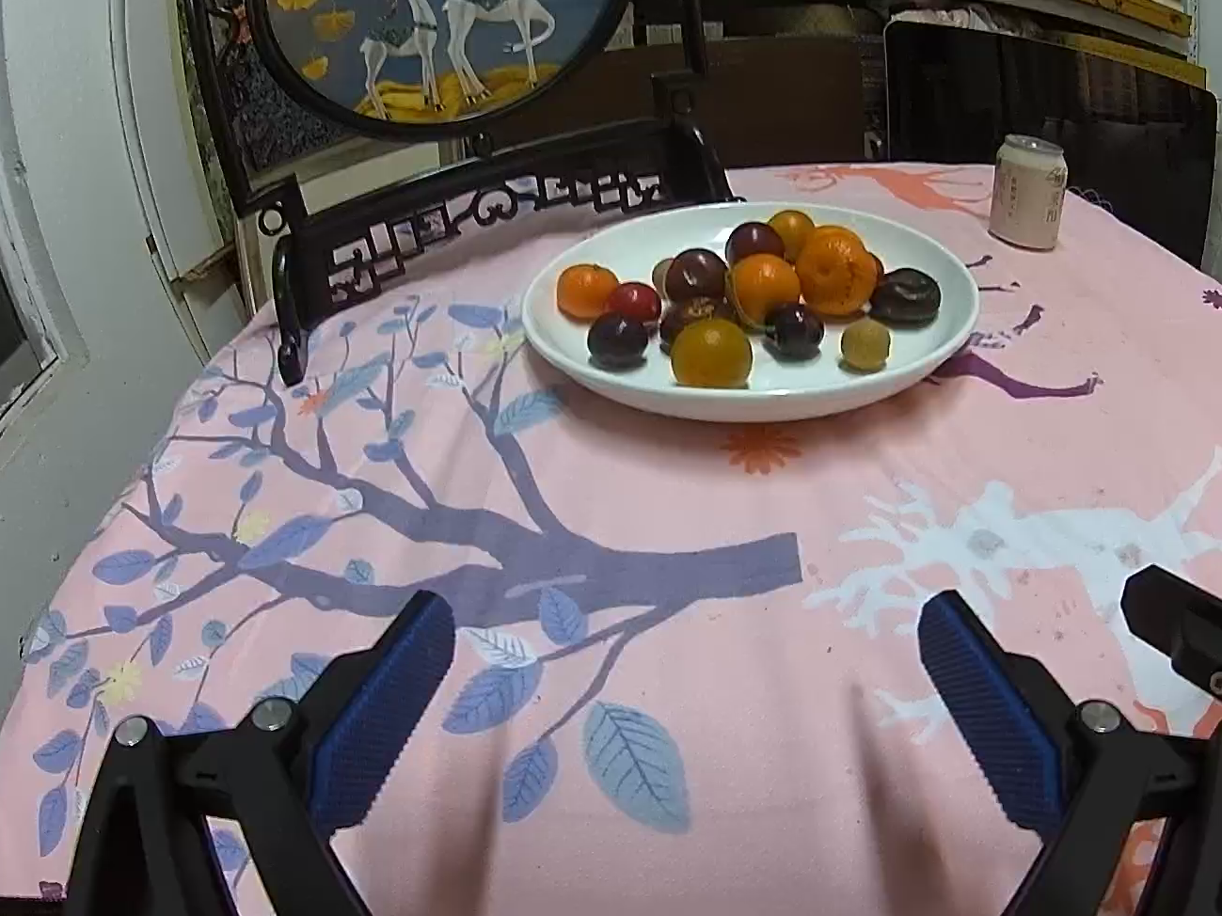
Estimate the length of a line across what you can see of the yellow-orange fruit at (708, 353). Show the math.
True span ≈ 3.6 cm
Opposite edges: (670, 353), (752, 353)
Apparent span = 752 − 670 = 82 px
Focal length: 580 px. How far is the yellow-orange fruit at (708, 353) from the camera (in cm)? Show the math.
Depth = focal length × true span ÷ apparent span = 580 × 3.6 ÷ 82 = 25.5 cm
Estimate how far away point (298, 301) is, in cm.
36.4
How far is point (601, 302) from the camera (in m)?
0.328
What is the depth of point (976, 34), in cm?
84.9
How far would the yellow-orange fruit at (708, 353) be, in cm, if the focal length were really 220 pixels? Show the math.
Depth = focal length × true span ÷ apparent span = 220 × 3.6 ÷ 82 = 9.7 cm
